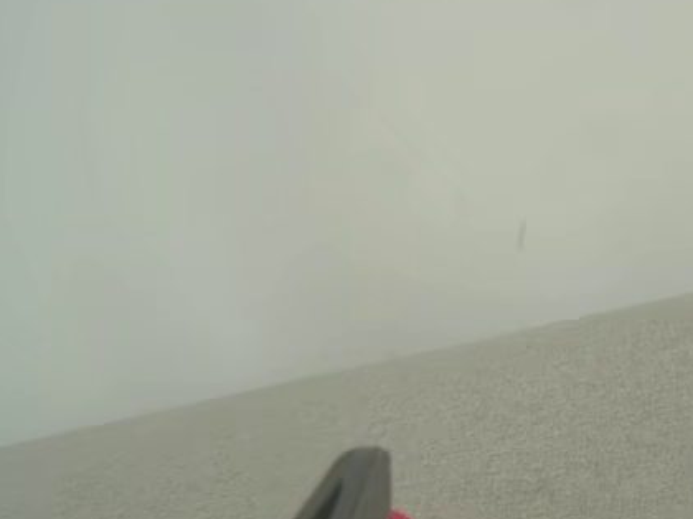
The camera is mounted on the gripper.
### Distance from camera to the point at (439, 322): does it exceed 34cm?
yes

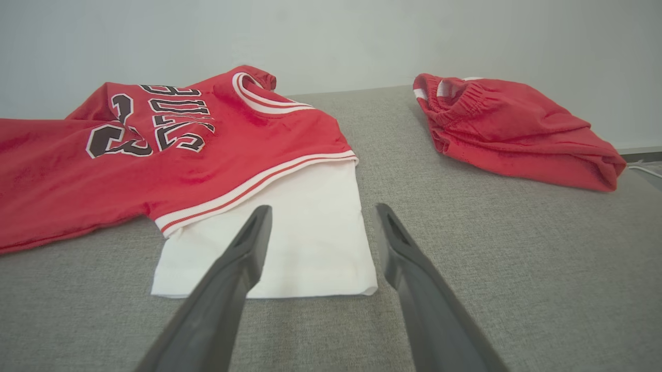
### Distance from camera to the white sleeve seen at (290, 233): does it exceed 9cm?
yes

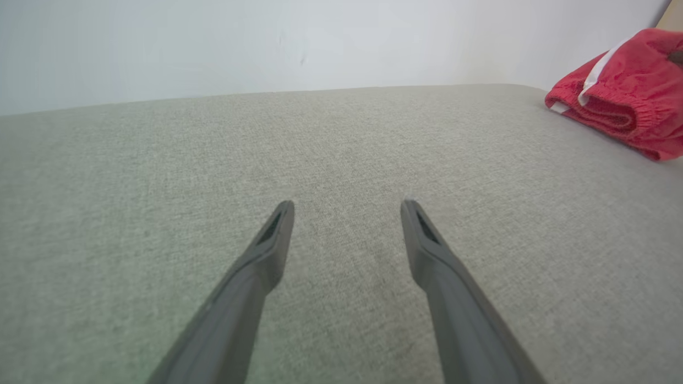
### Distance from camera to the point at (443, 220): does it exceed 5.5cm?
yes

